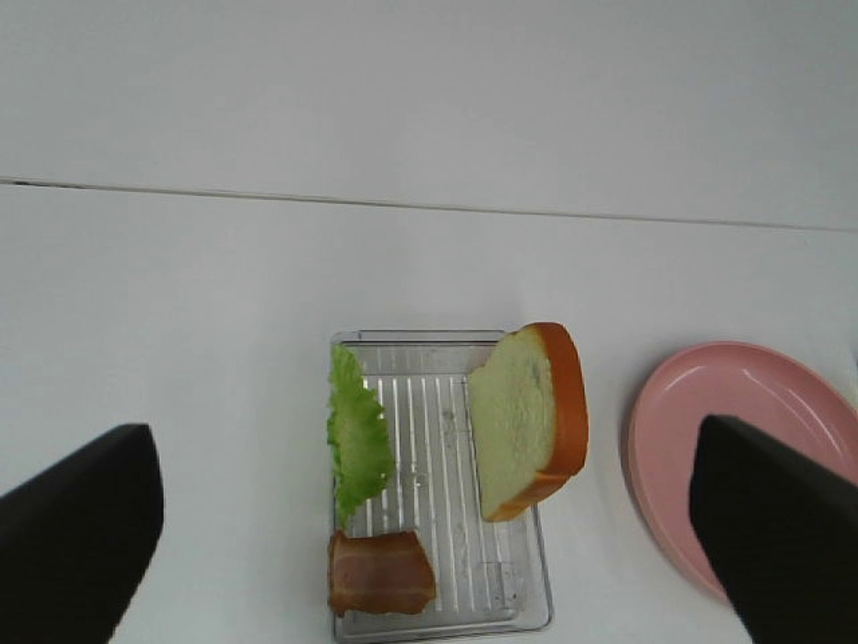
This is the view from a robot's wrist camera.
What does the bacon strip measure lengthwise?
Measured along its longest side, the bacon strip is about 7.0 centimeters.

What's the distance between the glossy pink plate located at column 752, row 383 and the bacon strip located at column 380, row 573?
The estimated distance from the bacon strip located at column 380, row 573 to the glossy pink plate located at column 752, row 383 is 34.0 centimeters.

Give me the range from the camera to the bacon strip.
The bacon strip has a depth from the camera of 43.6 centimeters.

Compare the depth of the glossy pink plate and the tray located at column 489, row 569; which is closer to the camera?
From the camera's viewpoint, the closer of the glossy pink plate and the tray located at column 489, row 569 is the tray.

